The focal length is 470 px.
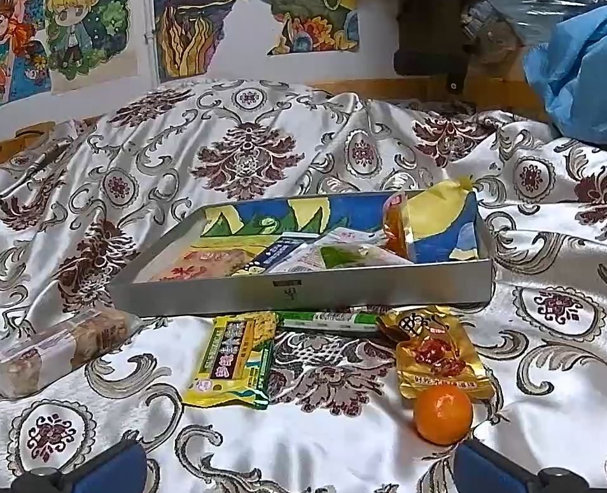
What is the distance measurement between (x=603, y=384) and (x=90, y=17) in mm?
1371

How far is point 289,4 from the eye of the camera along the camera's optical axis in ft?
3.77

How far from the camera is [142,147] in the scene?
2.483 feet

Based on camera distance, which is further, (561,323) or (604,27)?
(604,27)

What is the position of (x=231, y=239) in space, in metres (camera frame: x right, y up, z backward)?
(-0.093, 0.010, -0.615)

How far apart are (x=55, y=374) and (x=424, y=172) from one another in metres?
0.61

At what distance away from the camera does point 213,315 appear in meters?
0.43

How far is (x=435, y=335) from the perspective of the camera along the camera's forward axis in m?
0.32

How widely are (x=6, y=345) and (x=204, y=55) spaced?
1.01 meters

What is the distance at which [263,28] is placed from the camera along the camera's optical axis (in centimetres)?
116.6

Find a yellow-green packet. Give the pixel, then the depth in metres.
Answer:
(234,362), 0.329 metres

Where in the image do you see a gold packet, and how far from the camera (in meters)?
(438, 352), 0.303 meters

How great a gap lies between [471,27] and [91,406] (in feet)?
2.99

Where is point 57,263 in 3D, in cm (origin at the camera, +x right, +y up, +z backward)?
(-30.1, -1.1, -52.9)

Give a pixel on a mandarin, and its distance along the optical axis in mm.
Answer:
[443,413], 239 mm

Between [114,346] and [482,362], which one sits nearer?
[482,362]

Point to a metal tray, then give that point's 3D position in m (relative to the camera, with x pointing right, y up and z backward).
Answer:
[306, 292], at (0.003, -0.038, -0.392)

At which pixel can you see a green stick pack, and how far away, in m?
(333, 319), 0.371 m

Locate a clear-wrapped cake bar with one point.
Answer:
[59, 352]

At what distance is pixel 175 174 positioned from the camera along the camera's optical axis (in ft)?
2.34

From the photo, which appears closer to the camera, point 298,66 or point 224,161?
point 224,161

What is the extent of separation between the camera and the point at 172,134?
2.560 ft

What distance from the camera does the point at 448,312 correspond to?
1.168 ft
